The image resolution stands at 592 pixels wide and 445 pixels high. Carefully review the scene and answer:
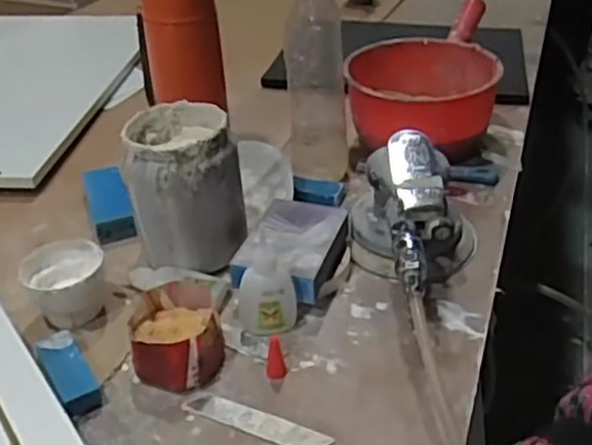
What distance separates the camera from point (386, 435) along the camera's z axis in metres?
0.454

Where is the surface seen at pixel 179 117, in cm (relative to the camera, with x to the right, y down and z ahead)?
(-10.0, -9.0, 59.5)

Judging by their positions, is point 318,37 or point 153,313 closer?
point 153,313

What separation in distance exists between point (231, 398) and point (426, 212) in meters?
0.198

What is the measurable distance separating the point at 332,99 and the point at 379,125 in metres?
0.059

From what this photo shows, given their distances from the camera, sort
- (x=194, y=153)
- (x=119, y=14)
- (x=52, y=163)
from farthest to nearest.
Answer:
(x=119, y=14) → (x=52, y=163) → (x=194, y=153)

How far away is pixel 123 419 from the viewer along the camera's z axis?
47.4 cm

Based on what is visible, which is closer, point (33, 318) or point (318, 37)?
point (33, 318)

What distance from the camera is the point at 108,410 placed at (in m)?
0.479

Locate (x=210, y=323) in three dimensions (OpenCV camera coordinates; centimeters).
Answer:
(-5.8, 6.8, 48.1)

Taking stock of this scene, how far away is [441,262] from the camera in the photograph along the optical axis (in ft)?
1.924

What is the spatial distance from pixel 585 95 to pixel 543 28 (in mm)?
1685

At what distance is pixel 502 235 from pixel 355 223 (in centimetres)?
13.7

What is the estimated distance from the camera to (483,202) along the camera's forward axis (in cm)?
67.5

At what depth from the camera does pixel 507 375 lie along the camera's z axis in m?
1.580

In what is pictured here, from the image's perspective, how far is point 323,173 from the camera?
69.3cm

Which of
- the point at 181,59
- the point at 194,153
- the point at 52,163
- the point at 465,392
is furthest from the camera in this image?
the point at 52,163

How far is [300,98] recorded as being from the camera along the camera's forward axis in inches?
27.40

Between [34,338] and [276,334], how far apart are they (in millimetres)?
186

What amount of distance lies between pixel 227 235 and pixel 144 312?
10.7cm

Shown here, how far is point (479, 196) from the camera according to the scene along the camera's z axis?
0.682m

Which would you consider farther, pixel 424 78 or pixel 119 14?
pixel 119 14

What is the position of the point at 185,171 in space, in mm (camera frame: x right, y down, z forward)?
(-85, -40, 533)
